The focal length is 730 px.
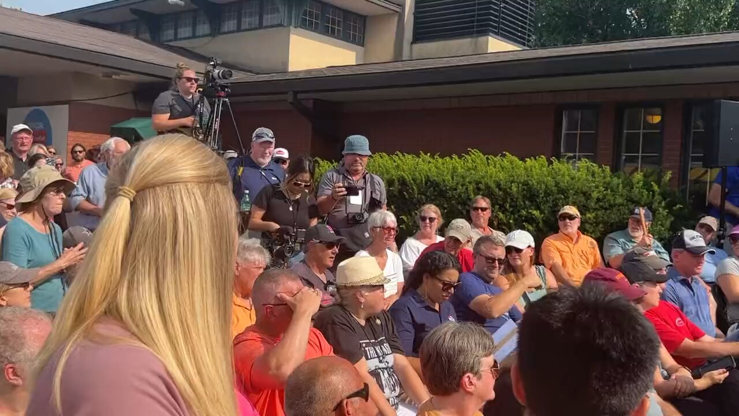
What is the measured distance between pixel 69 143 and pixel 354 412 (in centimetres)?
1271

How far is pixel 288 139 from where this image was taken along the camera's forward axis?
1467 cm

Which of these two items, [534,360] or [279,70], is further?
[279,70]

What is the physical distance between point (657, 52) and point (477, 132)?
13.2 ft

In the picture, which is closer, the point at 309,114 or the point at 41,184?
the point at 41,184

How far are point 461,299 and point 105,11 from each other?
18.6 metres

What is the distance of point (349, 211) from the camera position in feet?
24.2

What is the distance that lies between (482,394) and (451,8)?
16741 mm

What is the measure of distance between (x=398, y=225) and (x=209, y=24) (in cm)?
1156

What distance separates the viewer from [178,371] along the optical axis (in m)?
1.33

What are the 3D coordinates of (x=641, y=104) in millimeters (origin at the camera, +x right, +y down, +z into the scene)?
(4113, -1569, 11008)

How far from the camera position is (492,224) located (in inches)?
369

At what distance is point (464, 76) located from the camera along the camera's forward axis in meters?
10.8

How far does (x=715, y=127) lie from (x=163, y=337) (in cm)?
731

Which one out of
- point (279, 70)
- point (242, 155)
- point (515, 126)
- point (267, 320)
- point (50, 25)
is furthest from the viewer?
point (279, 70)

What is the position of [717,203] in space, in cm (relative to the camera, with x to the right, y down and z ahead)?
(431, -5, 900)

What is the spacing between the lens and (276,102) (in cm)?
1487

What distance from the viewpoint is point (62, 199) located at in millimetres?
5332

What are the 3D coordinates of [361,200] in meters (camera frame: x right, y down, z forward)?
(-0.08, -0.07, 7.49)

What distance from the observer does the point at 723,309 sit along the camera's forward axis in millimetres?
6949

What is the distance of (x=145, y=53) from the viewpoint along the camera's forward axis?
1518 cm

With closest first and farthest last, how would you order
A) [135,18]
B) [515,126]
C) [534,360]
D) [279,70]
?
[534,360] → [515,126] → [279,70] → [135,18]
